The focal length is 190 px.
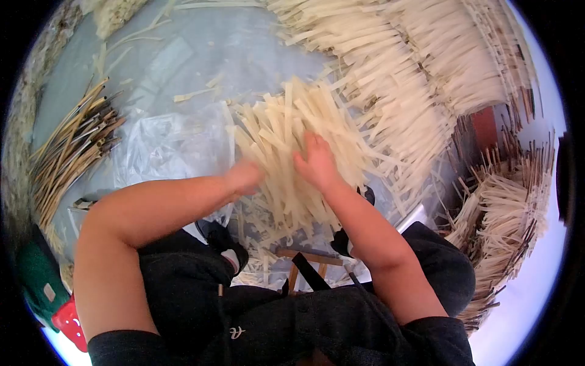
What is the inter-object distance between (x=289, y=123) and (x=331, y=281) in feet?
2.148

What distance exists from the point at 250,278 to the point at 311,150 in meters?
0.518

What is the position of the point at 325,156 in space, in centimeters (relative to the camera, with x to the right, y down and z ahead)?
(8.0, -4.8, 38.1)

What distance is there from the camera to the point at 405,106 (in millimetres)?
477

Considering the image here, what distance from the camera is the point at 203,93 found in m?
0.437

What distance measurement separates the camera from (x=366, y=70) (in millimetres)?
441

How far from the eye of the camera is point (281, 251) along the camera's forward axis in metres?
0.600

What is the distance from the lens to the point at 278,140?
0.452 m

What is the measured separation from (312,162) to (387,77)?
37.9 cm

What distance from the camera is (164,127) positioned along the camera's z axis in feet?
1.254

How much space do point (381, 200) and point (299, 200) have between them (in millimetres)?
337

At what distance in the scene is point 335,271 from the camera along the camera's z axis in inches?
26.89

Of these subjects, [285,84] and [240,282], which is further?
[240,282]

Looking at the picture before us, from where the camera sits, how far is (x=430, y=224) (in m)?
0.679

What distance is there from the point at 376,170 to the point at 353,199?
31.1cm

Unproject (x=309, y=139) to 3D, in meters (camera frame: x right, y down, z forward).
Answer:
(0.053, -0.093, 0.425)

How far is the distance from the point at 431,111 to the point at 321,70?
0.416 metres

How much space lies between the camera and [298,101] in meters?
0.427

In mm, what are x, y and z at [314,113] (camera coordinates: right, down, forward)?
(70, -162, 437)
